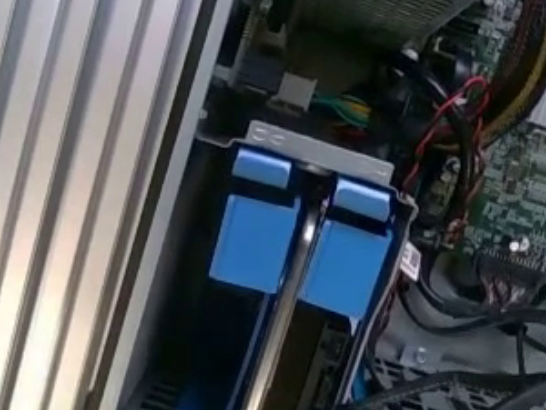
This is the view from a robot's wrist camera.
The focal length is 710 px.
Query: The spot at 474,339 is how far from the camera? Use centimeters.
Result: About 36.2 centimeters.
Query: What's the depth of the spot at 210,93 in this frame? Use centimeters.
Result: About 21.9 centimeters.
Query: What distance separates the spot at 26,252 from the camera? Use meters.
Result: About 0.380 meters.
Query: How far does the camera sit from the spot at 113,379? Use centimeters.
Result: About 20.4 centimeters.
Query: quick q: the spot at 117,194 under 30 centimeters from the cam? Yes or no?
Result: No.
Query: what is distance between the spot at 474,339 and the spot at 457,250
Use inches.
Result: About 2.0 inches.
